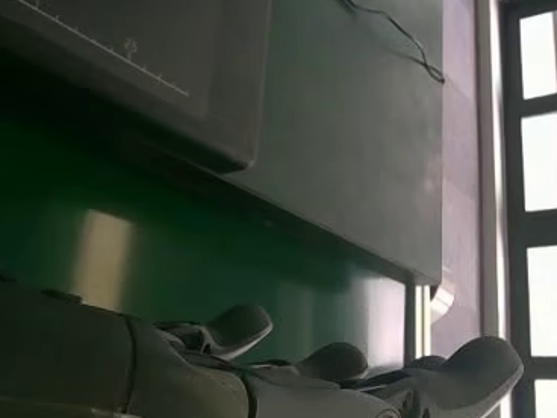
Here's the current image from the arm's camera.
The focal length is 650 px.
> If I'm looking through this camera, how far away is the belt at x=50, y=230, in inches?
around 13 inches
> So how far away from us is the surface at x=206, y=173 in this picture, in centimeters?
around 37 centimeters
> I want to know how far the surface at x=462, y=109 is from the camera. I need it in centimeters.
around 181 centimeters
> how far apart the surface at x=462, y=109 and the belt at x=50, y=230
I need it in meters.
around 1.64 meters
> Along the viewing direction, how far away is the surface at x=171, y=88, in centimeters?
around 31 centimeters
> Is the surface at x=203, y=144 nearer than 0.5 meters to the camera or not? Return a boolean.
true
